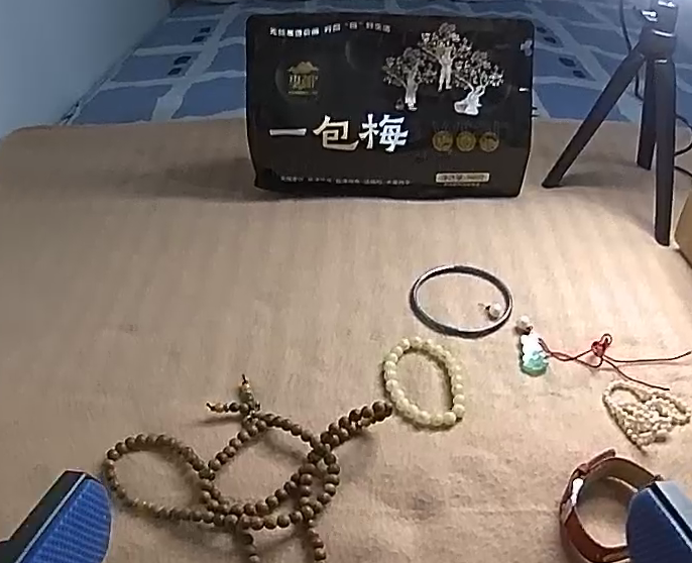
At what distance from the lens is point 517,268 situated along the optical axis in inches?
17.79

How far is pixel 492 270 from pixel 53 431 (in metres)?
0.32

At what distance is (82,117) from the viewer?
0.72 m

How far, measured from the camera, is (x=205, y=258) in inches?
18.20

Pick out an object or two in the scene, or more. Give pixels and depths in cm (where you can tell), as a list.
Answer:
- thin black bangle (461, 300)
- long brown wooden bead strand (249, 486)
- cream bead bracelet (426, 370)
- small pale bead string (645, 413)
- brown-strapped wristwatch (597, 512): 29.2 cm

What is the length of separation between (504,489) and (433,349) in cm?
10.7

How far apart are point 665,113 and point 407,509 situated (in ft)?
1.25

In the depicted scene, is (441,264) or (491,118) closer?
(441,264)

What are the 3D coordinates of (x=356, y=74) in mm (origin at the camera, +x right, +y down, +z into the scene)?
(8, -167, 482)

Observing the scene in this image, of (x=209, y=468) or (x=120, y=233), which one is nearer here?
(x=209, y=468)

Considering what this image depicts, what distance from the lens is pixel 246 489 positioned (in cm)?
31.0

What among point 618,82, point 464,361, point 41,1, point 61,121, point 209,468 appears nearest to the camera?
point 209,468

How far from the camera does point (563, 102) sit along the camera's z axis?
28.77 inches

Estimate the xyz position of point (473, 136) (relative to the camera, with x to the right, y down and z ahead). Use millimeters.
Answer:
(104, -120, 496)

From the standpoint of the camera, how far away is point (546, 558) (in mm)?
274

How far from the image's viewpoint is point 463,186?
0.52 m

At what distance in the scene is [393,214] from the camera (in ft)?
1.66

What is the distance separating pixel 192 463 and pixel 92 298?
0.571ft
